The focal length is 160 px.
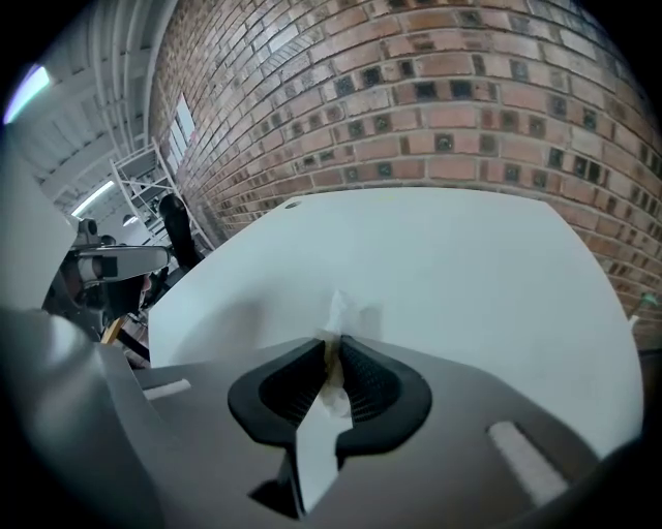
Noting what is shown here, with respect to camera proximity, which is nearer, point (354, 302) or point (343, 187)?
point (354, 302)

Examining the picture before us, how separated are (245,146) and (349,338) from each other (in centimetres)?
79.7

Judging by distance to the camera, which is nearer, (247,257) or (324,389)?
(324,389)

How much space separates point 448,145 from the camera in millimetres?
253

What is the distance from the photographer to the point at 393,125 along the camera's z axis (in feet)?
0.937

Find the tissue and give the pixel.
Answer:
[340,307]

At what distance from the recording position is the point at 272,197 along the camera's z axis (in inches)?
26.23

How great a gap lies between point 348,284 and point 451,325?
110 mm

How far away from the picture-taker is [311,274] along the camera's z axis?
203 millimetres

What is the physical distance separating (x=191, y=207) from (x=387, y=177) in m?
2.216

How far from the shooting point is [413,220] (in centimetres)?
24.0

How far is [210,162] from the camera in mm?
724

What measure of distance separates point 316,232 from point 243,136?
0.618 meters

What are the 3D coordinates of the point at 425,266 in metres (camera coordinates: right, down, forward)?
(0.107, 0.007, 0.163)

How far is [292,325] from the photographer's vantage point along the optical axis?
14.9 centimetres

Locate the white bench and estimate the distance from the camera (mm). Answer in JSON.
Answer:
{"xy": [444, 258], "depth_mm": 163}

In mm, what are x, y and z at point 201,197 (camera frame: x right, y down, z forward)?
(-1218, -580, 1130)

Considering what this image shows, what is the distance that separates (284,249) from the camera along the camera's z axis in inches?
10.77

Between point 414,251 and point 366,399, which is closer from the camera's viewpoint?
point 366,399
